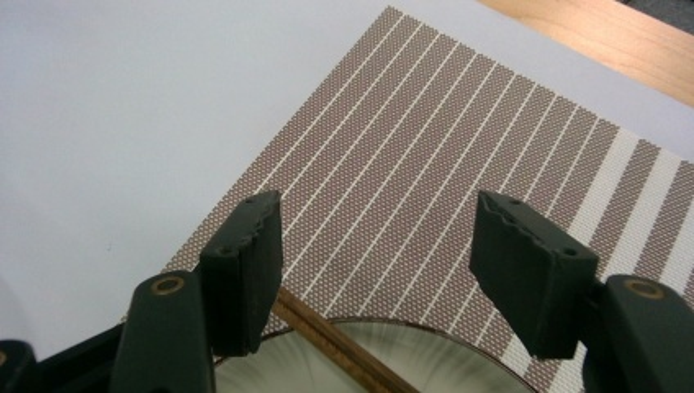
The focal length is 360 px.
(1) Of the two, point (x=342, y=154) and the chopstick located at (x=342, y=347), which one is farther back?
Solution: point (x=342, y=154)
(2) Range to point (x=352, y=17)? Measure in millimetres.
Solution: 219 millimetres
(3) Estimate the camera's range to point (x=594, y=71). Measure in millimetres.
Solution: 207 millimetres
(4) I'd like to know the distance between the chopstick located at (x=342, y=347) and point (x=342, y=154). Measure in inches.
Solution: 3.9 inches
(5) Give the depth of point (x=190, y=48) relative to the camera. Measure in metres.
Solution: 0.211 metres
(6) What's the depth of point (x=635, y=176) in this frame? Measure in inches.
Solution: 7.3 inches
